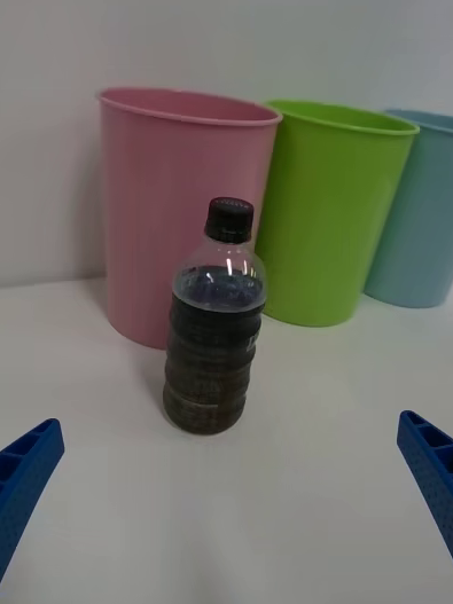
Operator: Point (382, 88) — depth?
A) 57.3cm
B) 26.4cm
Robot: A
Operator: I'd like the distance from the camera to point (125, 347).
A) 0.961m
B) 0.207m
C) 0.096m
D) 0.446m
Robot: D
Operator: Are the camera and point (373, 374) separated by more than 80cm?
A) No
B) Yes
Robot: A
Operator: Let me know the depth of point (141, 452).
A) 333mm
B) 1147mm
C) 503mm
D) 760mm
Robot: A
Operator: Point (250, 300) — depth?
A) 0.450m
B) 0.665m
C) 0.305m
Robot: C
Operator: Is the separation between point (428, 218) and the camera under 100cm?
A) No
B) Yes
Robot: B
